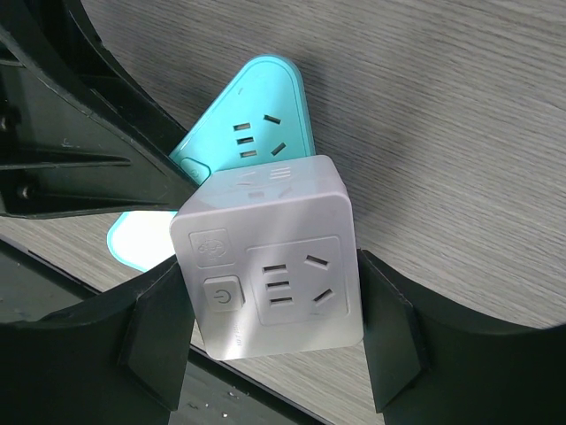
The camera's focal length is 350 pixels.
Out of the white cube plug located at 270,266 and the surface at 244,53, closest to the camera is the white cube plug located at 270,266.
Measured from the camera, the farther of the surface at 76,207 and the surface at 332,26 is the surface at 332,26.
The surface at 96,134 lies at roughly 5.6 in from the camera.
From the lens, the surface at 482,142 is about 6.8 in away.
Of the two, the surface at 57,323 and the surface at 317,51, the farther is the surface at 317,51.
